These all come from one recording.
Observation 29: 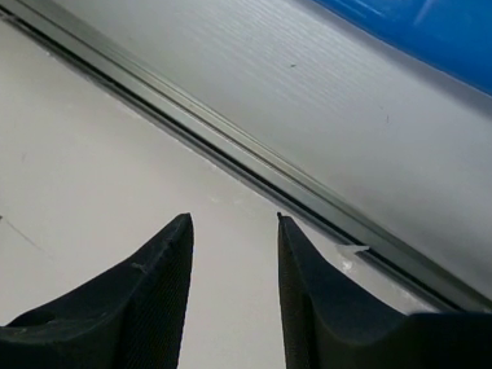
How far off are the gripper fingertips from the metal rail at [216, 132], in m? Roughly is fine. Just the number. 0.19
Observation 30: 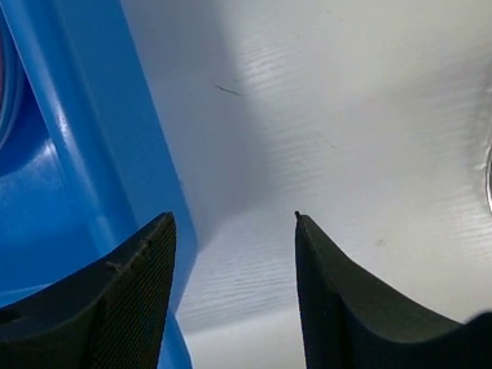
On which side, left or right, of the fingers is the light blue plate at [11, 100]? left
